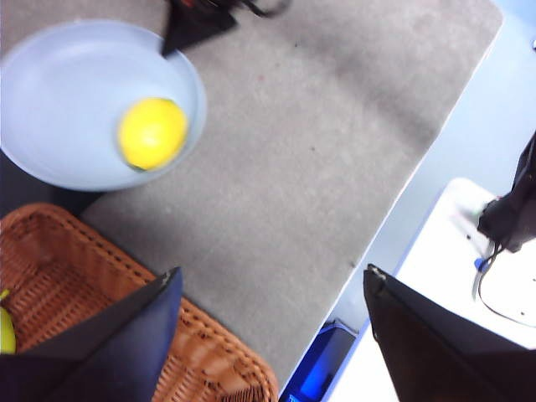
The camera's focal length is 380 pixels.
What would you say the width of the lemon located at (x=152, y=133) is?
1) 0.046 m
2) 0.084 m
2
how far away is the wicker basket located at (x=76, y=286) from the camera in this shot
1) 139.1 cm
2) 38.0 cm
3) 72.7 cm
2
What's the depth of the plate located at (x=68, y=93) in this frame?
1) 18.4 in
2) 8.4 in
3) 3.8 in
1
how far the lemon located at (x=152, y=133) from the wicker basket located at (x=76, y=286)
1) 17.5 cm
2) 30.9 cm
1
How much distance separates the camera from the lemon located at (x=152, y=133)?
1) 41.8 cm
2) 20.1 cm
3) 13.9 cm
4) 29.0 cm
1
